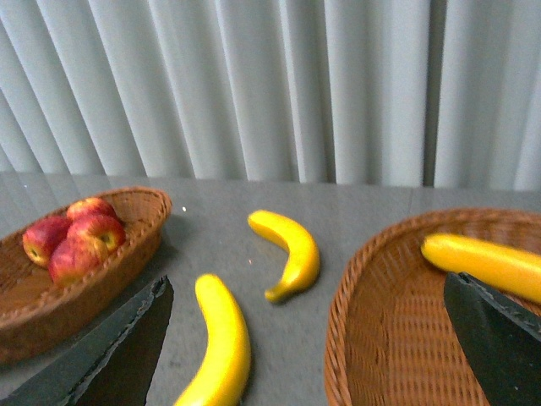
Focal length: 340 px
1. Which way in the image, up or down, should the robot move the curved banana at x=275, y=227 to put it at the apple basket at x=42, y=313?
down
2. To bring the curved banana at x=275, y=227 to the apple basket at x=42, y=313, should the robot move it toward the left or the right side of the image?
left
